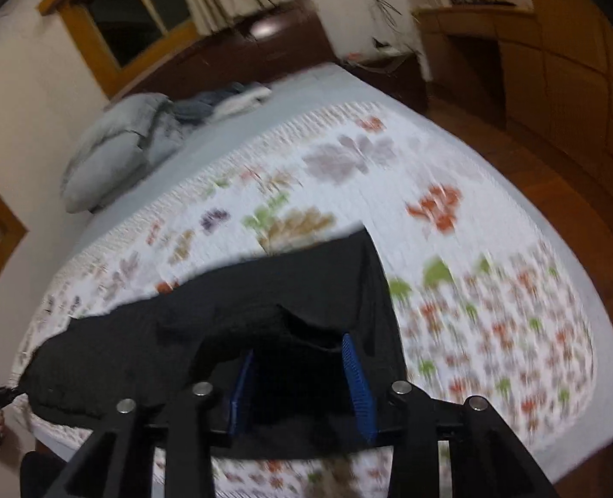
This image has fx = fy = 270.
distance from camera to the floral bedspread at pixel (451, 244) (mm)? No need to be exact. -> ~234 millimetres
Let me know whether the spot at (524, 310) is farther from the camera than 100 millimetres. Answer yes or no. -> yes
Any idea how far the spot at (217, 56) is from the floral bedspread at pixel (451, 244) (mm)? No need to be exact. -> ~2003 millimetres
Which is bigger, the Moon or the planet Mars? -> Mars is bigger
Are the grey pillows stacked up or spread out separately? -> The grey pillows are stacked up in a pile.
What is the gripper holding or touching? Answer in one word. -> Cloth
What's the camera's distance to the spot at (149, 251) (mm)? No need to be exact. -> ~541 millimetres
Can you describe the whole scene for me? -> This is a bedroom with a large bed covered in a white spread with a colourful flower pattern. A dark piece of fabric lies across it near the gripper, and pillows and some clothes are piled near the dark headboard. There is wooden furniture and a brown floor on the right, and a wood-framed window at the upper left.
